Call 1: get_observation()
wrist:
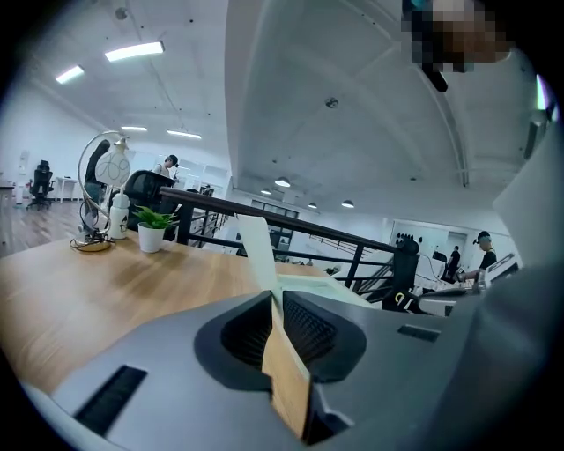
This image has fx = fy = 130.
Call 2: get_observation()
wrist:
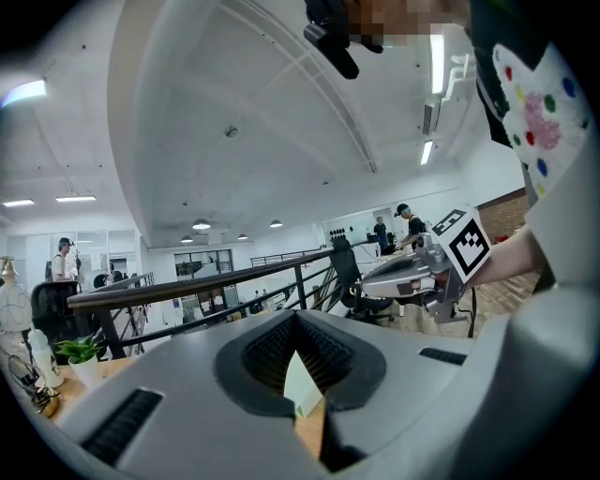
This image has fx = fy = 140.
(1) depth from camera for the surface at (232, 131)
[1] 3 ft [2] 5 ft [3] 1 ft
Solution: [2]
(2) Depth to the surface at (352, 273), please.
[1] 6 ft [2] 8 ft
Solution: [1]
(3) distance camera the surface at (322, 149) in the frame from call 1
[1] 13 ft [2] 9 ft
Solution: [1]
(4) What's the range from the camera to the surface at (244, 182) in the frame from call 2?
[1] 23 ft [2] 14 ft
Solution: [2]
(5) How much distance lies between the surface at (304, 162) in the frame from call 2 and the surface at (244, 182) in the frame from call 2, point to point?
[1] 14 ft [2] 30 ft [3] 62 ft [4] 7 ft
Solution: [4]
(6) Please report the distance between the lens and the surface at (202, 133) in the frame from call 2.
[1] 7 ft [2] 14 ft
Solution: [1]
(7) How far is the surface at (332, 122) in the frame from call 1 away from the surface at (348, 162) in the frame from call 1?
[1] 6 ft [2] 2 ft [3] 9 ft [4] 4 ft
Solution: [1]
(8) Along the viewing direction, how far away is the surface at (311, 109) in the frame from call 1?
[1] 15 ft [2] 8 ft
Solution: [2]
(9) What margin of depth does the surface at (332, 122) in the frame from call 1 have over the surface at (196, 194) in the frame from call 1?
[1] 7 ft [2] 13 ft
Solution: [1]
